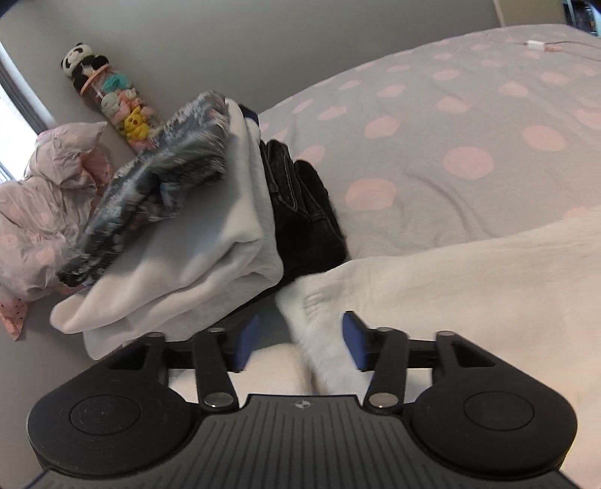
Which object, the bed located at column 451, row 132 or the white garment located at column 470, row 286, has more distance to the camera? Tell me briefly. The bed, I'd say.
Do you think the surface at column 298, row 140 or the surface at column 211, row 40 is closer to the camera? Tell me briefly. The surface at column 298, row 140.
Looking at this photo, is the surface at column 281, row 32 or the surface at column 301, row 156 farther from where the picture was taken? Tell me briefly. My answer is the surface at column 281, row 32.
Distance from camera to the surface at column 381, row 52 minus distance to the surface at column 446, row 275: what is it? Tell me briefly. 111.5 centimetres farther.
From the camera, how far is the surface at column 319, row 368? Tell me briefly. I'd estimate 23.2 centimetres.
